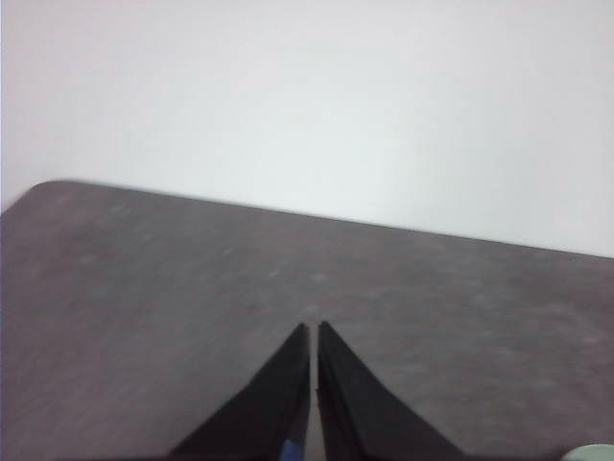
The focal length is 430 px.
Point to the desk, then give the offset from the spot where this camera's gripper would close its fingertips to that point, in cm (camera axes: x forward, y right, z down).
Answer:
(48,187), offset (54.7, -40.7, -9.6)

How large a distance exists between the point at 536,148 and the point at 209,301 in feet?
2.02

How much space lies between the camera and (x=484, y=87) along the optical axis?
2.314 ft

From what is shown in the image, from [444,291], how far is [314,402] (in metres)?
0.32

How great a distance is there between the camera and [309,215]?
0.78 meters

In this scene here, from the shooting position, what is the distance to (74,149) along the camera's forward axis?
0.68 metres

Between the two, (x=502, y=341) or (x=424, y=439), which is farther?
(x=502, y=341)

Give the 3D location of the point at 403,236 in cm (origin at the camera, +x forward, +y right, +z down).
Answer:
(79.7, 16.3, 1.0)

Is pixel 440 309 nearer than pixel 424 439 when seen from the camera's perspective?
No

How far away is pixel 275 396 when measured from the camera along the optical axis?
8.3 centimetres

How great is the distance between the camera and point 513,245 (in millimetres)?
869

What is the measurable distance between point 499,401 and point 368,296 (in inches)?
8.01

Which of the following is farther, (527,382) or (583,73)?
(583,73)

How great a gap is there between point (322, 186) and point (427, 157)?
187mm

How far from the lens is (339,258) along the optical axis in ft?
2.23

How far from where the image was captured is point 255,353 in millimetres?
471

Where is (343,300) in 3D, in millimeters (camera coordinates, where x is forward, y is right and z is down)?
(590, 40, 94)

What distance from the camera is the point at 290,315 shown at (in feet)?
1.76
